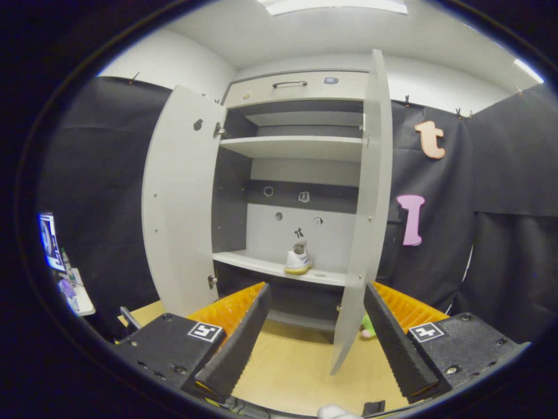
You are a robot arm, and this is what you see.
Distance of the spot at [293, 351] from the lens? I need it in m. Estimated at 0.474 m.
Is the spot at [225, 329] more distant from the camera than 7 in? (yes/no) no
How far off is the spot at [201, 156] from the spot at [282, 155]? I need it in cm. They're about 31.8 cm apart.
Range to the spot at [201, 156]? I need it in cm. The depth is 53.0 cm.
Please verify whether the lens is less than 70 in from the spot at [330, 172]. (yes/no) yes
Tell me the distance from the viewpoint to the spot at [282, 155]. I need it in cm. Around 71.0 cm.
